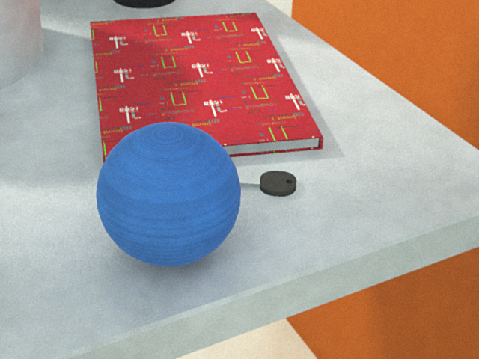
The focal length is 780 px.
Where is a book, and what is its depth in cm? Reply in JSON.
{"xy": [199, 82], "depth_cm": 55.2}
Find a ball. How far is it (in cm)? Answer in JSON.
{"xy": [168, 194], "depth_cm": 35.8}
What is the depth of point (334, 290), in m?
0.42
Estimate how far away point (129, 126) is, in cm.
50.0
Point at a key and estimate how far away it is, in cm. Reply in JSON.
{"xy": [272, 183], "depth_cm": 46.1}
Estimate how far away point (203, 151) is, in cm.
37.0
